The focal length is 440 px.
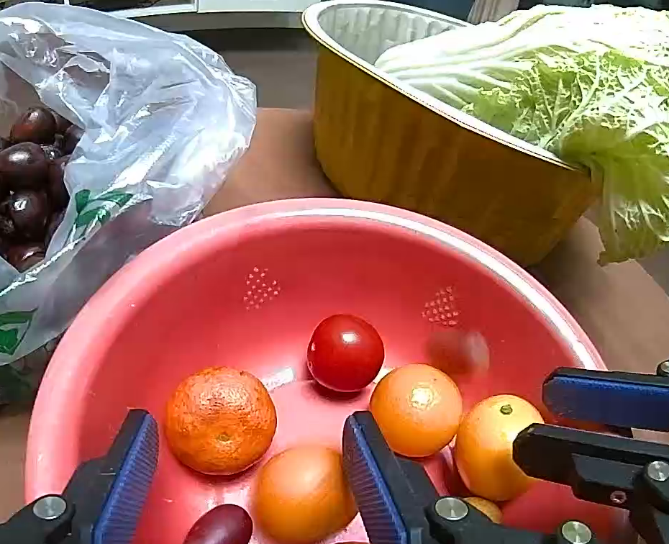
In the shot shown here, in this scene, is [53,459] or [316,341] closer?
[53,459]

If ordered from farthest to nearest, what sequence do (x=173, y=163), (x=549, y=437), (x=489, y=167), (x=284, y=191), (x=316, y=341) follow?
(x=284, y=191)
(x=489, y=167)
(x=316, y=341)
(x=173, y=163)
(x=549, y=437)

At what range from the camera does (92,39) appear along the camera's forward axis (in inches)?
6.77

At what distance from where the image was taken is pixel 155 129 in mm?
140

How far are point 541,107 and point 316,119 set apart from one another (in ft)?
0.50

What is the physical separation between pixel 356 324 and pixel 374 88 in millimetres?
118

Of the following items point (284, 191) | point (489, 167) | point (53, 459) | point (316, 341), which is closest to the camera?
point (53, 459)

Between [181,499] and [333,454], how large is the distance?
2.17 inches

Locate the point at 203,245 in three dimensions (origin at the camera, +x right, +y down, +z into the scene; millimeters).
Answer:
(-46, -10, 151)

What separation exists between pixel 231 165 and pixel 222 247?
3.6 centimetres

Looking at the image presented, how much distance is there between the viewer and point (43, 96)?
0.620 feet

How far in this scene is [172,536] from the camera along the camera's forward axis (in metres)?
0.12

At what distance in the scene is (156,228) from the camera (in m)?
0.15

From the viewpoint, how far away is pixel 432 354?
0.19m

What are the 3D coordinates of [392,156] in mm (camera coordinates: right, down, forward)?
(32, -61, 232)

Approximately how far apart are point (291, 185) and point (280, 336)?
134mm

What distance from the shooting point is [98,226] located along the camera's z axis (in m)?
0.11

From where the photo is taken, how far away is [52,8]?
0.578 ft

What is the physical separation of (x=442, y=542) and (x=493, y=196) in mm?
184

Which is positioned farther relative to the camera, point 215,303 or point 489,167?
point 489,167

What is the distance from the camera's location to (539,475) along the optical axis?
0.385 feet

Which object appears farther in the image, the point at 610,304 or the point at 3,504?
the point at 610,304

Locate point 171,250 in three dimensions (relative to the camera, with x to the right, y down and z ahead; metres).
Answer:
(-0.055, -0.008, 0.144)
